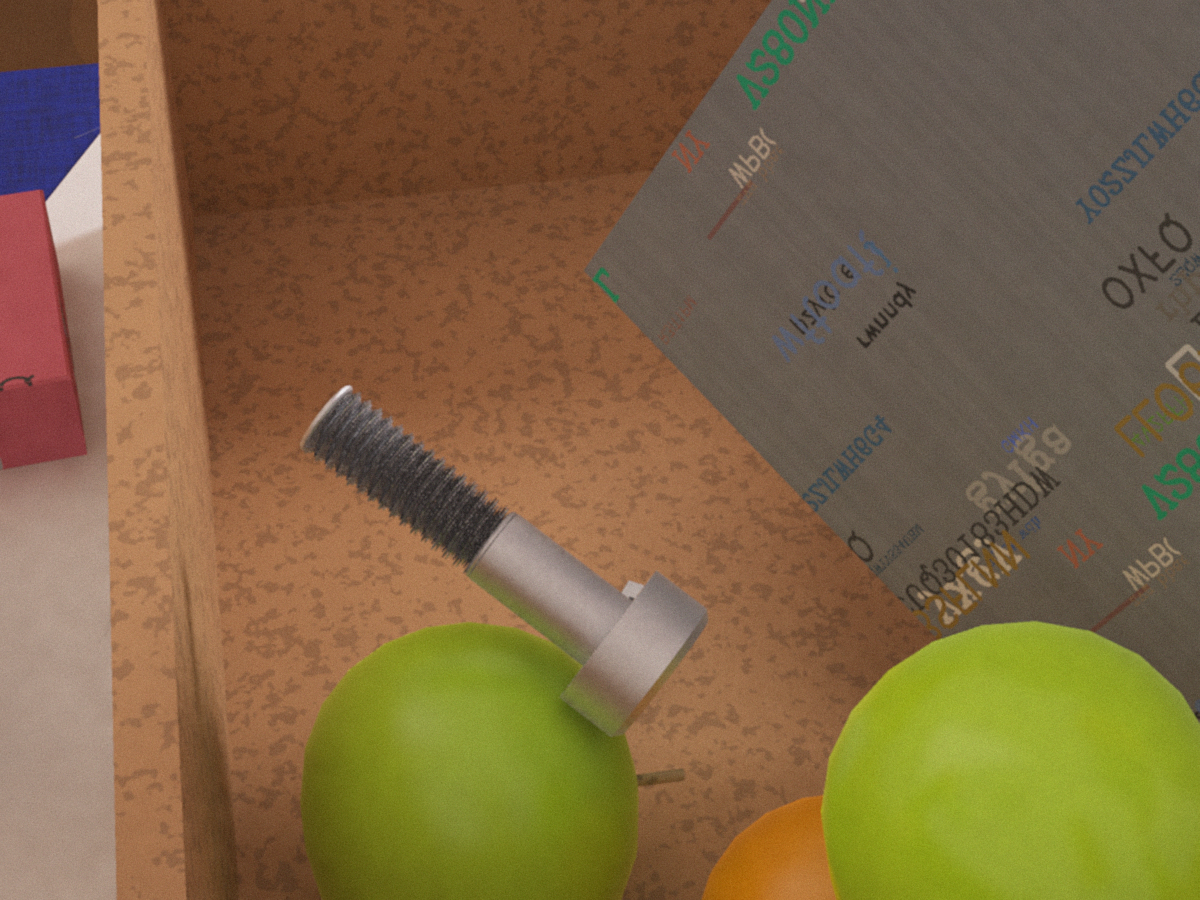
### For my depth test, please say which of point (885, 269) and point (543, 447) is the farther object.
Point (543, 447).

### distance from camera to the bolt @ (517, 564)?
Around 42.4 cm.

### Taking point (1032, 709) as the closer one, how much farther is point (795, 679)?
Around 17.1 cm.

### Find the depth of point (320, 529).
Around 55.9 cm.

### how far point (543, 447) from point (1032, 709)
Around 24.4 cm.

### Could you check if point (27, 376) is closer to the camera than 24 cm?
Nope.

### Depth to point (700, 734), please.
Around 51.4 cm.

